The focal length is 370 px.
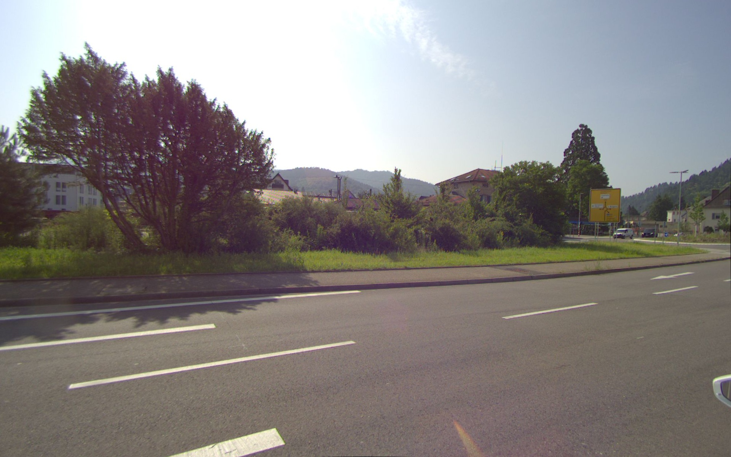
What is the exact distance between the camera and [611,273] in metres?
14.2

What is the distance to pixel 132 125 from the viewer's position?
11.0m

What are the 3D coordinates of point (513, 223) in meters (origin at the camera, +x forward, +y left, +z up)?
(25.79, -10.02, 0.52)

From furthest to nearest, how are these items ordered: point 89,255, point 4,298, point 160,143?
point 160,143 → point 89,255 → point 4,298

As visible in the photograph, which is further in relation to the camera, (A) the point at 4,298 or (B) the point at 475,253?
(B) the point at 475,253

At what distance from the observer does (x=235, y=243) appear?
1300cm

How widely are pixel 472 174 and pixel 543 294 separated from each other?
2154 inches

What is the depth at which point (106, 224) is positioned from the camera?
527 inches

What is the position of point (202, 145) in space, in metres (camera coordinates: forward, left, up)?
(12.10, 5.35, 2.66)

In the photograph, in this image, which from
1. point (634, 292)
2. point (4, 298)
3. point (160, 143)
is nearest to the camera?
point (4, 298)

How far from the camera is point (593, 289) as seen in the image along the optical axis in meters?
9.98

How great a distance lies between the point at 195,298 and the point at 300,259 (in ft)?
13.1

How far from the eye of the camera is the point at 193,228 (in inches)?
559

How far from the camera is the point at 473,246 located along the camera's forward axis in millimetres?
21030

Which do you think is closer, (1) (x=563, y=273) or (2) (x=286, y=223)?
(1) (x=563, y=273)

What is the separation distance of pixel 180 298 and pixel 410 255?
883 centimetres

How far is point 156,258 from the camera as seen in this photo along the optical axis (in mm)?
10768

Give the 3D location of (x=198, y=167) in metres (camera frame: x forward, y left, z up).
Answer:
(11.43, 5.18, 1.87)

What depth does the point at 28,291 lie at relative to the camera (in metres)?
7.31

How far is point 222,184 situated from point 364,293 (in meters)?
7.52

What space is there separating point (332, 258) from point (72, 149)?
824 cm

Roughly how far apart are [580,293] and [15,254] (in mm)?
14526
